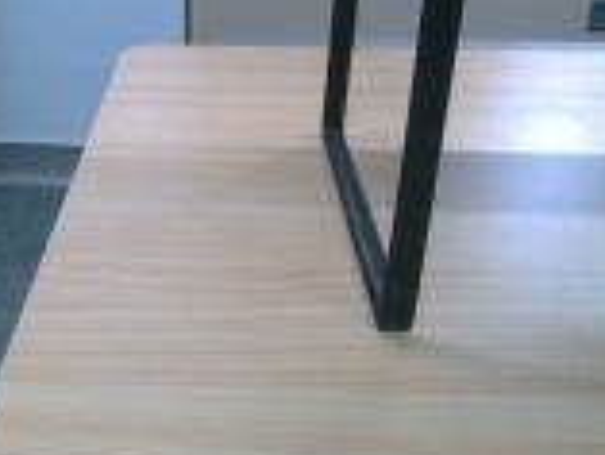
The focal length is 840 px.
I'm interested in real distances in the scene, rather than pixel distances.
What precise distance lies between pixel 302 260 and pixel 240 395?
0.101m

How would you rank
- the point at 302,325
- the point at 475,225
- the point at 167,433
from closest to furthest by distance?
1. the point at 167,433
2. the point at 302,325
3. the point at 475,225

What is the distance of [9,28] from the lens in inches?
64.85

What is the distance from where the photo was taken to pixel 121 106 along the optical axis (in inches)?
21.58

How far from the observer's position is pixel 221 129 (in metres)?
0.523

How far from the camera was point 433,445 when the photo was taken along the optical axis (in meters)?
0.278

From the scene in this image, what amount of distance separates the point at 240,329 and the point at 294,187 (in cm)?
14.0

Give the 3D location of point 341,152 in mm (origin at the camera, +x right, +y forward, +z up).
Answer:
(20, 478, 43)

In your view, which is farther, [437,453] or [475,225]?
[475,225]

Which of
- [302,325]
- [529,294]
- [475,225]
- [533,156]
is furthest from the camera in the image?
[533,156]

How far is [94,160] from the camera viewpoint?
0.465 meters

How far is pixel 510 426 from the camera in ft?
0.951

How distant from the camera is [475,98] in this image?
601 mm

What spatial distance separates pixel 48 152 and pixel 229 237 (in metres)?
1.490

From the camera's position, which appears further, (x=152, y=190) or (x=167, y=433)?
(x=152, y=190)

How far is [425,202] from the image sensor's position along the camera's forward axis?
11.68 inches

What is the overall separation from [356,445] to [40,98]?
5.250 feet

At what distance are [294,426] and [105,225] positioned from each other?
0.532 ft

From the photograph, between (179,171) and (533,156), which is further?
(533,156)

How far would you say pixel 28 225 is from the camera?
64.04 inches

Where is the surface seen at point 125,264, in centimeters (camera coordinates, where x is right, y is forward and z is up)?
(-7.9, 36.5, -1.6)

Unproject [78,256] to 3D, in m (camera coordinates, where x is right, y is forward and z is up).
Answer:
(-0.100, 0.366, -0.013)

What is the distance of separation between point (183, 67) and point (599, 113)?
29.7cm
